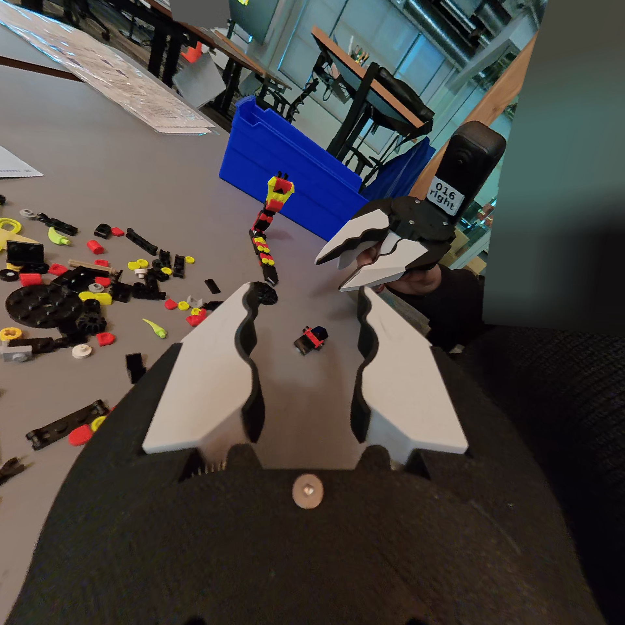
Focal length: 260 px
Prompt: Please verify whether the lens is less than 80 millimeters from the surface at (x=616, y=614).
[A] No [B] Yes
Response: A

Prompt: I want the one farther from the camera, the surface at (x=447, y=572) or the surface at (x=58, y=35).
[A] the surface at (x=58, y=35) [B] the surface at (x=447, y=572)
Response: A

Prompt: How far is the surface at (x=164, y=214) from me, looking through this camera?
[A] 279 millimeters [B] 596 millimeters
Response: A

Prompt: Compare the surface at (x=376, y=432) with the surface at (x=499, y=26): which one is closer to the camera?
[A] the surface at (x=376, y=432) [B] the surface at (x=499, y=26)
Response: A

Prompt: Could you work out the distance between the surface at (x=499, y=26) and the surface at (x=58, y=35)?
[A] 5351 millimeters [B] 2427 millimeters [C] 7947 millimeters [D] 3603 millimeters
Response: A

